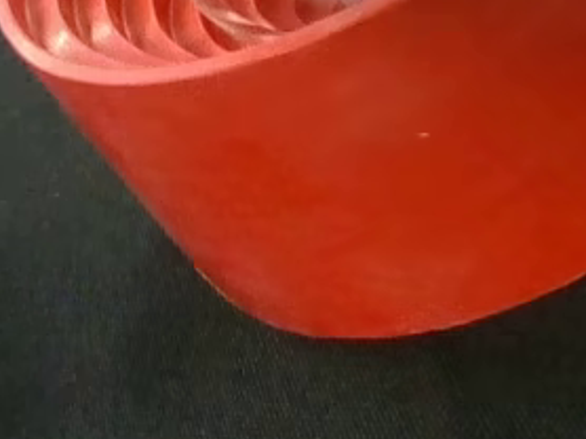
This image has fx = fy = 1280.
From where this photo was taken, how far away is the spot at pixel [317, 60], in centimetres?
~13.2cm
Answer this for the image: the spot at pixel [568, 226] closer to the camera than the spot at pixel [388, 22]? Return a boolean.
False
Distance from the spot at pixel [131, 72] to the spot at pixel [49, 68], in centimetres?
~1.4cm
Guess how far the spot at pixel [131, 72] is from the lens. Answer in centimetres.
~14.3cm
